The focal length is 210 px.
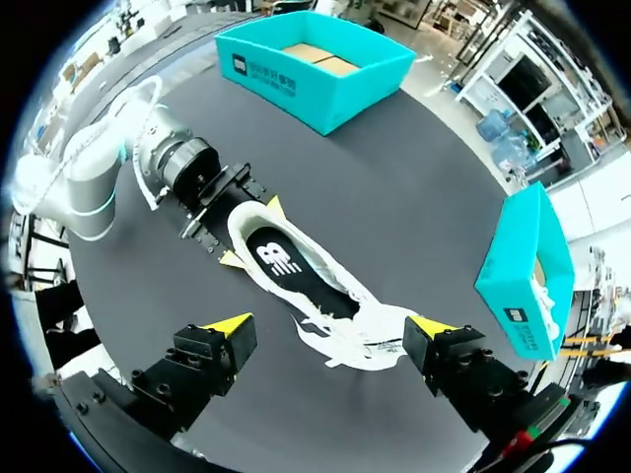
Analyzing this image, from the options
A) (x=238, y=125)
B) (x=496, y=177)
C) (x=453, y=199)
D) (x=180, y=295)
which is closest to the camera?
(x=180, y=295)

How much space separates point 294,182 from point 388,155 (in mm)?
194

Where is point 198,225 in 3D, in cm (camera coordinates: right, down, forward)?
(-16.6, -2.2, 22.1)

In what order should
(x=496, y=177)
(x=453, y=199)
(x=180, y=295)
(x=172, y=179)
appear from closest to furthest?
(x=172, y=179), (x=180, y=295), (x=453, y=199), (x=496, y=177)

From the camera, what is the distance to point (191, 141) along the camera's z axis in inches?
6.39

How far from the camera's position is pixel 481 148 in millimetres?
1593

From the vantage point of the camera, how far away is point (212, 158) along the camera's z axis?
188mm

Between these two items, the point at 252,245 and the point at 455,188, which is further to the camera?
the point at 455,188

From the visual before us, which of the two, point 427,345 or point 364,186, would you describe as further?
point 364,186

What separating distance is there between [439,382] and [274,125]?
429 millimetres

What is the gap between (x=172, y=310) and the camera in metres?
0.249

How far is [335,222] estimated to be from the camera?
0.324 metres

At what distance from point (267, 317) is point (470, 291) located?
382 millimetres

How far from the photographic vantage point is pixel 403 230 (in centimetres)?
34.2

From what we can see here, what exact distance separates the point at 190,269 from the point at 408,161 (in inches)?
17.46

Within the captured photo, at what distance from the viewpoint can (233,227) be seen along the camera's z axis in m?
0.198

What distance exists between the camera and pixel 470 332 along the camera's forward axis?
6.8cm

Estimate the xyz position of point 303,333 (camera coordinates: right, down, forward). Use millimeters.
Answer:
(-39, 127, 268)

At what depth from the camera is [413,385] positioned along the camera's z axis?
0.289 m

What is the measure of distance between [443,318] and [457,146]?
1.391 feet

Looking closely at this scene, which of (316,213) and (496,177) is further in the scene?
(496,177)

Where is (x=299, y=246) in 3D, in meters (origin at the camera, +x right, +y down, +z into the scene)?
(-0.040, 0.005, 0.256)

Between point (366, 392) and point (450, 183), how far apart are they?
442 millimetres
